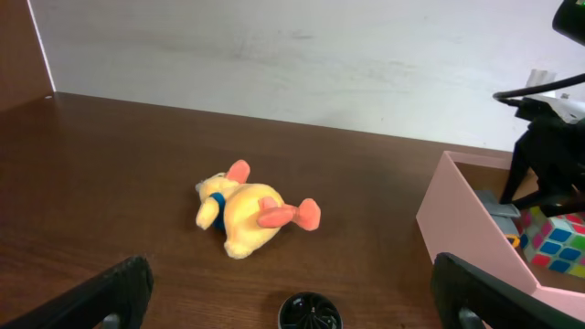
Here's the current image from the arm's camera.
The arm's lateral step to align the jaws with the colour cube near x=553, y=234 is 28 cm right.
The remaining forward travel before the fingers are even with the colour cube near x=553, y=234 is 18 cm.
Measured against the claw, the yellow-orange plush toy near x=244, y=208 lies left.
The yellow-orange plush toy near x=244, y=208 lies ahead of the gripper tips, along the gripper axis, by 18 cm.
